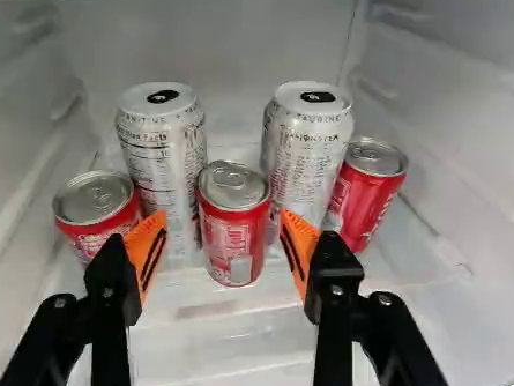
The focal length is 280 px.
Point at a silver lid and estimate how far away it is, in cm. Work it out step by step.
Pixel: (233, 185)
Edges: (199, 186), (267, 186)
Apparent span = 267 - 199 = 68 px
Physical span ≈ 5.0 cm
Distance from the camera = focal length × physical span / apparent span = 280 × 5.0 / 68 = 20.6 cm
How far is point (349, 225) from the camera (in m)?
0.24
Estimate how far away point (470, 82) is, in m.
0.24
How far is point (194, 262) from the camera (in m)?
0.26
